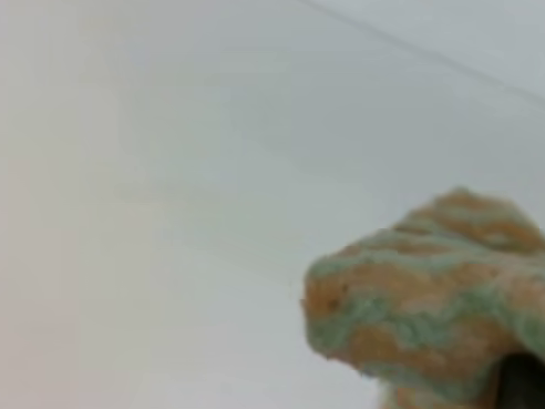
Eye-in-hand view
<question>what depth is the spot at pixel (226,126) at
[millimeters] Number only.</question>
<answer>468</answer>
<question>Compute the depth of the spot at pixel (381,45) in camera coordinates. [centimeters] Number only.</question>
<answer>50.6</answer>
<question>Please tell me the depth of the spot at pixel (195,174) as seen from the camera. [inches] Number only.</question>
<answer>17.5</answer>
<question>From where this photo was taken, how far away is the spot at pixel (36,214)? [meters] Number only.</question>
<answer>0.417</answer>
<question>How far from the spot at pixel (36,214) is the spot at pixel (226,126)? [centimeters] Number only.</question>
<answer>13.8</answer>
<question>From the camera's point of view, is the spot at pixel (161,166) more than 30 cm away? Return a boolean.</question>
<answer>True</answer>
